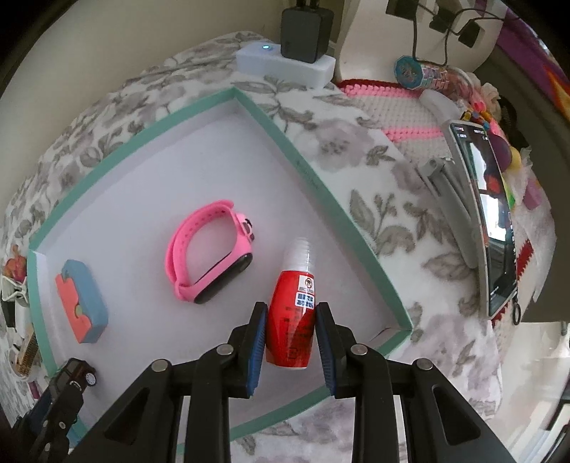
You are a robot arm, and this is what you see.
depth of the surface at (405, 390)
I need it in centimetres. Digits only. 6
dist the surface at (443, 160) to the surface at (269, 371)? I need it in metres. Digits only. 0.23
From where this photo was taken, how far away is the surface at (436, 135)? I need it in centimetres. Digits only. 20
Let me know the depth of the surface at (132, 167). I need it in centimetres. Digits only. 15
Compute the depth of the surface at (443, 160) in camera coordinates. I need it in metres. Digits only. 0.16
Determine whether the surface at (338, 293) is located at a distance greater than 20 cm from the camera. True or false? false
